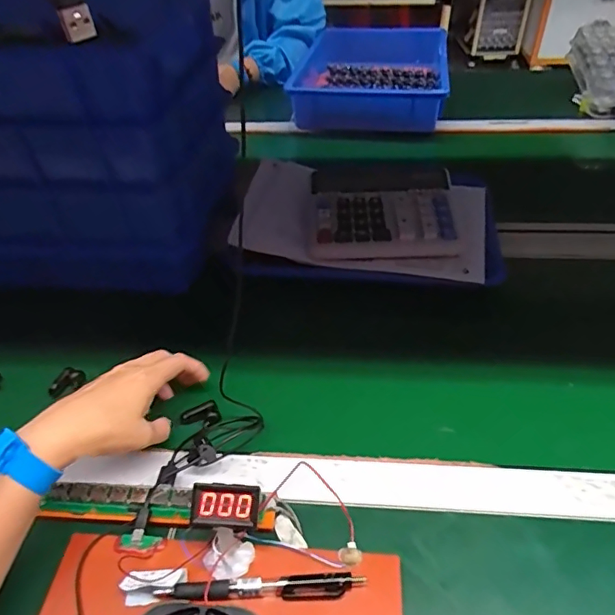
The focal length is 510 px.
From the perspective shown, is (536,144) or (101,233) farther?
(536,144)

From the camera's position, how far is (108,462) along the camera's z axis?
0.45 metres

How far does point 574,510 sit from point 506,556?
72 mm

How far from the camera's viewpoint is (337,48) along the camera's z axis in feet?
3.63

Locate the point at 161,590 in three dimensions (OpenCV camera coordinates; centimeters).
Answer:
(-10.3, 19.9, 36.2)

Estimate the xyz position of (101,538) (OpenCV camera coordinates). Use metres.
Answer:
(-0.159, 0.178, 0.397)

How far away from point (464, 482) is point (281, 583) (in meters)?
0.18

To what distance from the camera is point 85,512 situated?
0.42 metres

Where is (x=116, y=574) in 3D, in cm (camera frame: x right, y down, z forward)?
(-14.1, 19.7, 37.8)

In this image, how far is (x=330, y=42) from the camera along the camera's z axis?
109.1 centimetres

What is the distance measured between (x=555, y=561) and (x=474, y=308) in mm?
1006

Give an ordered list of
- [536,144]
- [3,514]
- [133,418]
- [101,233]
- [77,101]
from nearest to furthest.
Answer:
[3,514] < [133,418] < [77,101] < [101,233] < [536,144]

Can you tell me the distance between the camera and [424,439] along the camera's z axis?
472 millimetres

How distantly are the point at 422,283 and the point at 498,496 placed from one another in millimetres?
256

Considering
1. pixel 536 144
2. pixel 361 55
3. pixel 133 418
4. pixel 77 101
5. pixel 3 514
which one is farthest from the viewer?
pixel 361 55

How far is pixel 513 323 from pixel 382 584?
1.12 metres

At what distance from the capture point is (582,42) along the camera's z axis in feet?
3.13

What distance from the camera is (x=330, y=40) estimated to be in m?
1.09

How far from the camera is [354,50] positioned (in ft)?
3.69

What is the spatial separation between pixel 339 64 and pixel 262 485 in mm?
969

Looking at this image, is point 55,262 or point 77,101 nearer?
point 77,101

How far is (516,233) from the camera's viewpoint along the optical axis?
0.67 meters

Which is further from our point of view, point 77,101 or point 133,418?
point 77,101
